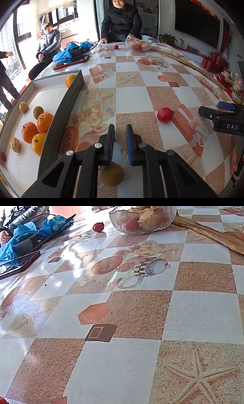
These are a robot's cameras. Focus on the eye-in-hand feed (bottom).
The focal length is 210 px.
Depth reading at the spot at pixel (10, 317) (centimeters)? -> 25.5 cm.
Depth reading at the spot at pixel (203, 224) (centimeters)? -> 37.0 cm.
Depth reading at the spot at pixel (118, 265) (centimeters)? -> 27.7 cm.
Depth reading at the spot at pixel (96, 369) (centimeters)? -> 14.9 cm.
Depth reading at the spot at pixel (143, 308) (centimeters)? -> 19.1 cm.
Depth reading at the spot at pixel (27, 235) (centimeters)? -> 48.9 cm.
